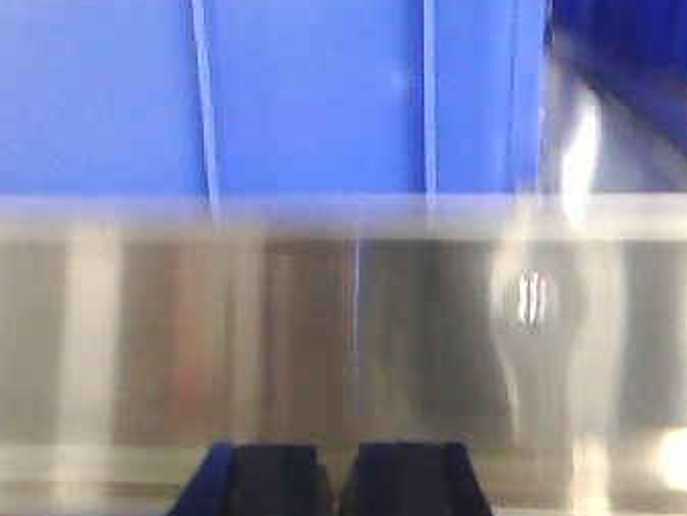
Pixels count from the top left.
I want to know how far the point at 510,323 is from the point at 45,339.
A: 8 cm
B: 13 cm
B
What's the depth to the point at 510,323?
A: 46 cm
B: 17 cm
C: 75 cm
D: 28 cm
D
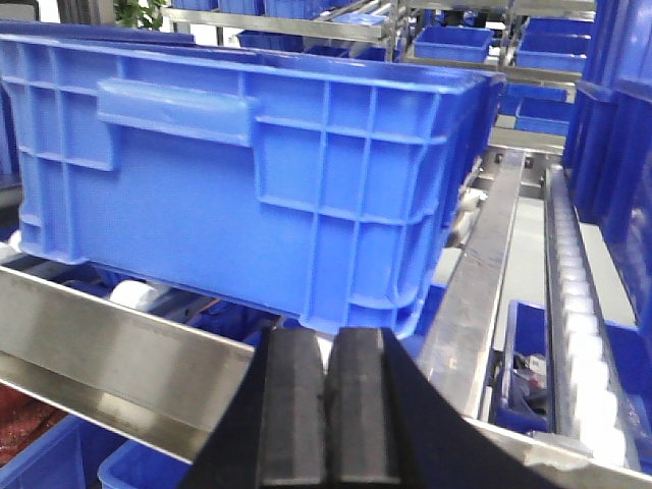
I want to know how far the point at 381,369 is from the point at 532,153.
A: 105 cm
B: 50 cm
A
What's the depth to the point at 181,114?
A: 46 cm
B: 20 cm
C: 30 cm
C
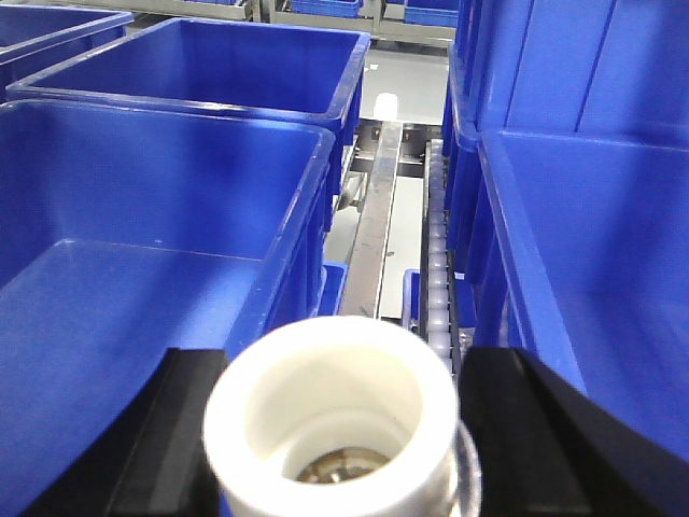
I want to know how far the point at 200,82 is from the point at 566,43.
A: 66 cm
B: 44 cm
C: 29 cm
A
What's the depth to the point at 262,194?
A: 56 cm
B: 39 cm
C: 81 cm
D: 27 cm
A
